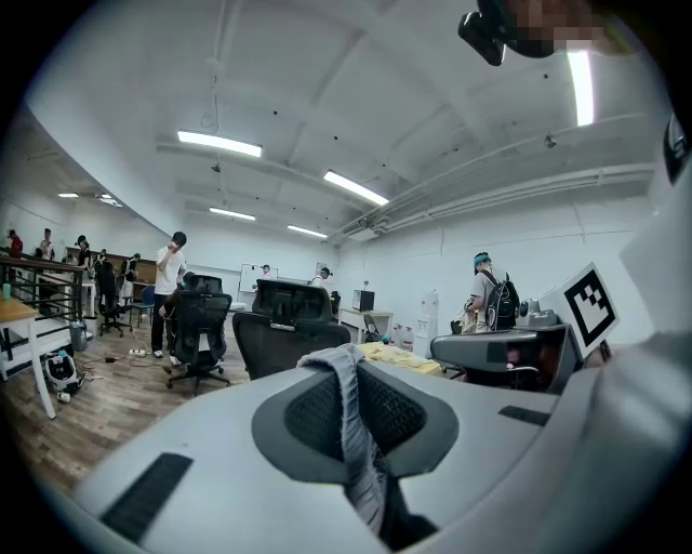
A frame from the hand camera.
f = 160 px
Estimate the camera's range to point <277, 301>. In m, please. 0.562 m
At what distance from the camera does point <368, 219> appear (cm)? 423.7 cm
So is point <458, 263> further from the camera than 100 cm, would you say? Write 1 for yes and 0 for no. 1
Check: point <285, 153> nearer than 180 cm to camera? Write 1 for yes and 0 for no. 0
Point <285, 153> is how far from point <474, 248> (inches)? 161.2 in
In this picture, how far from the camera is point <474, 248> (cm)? 259.0 cm
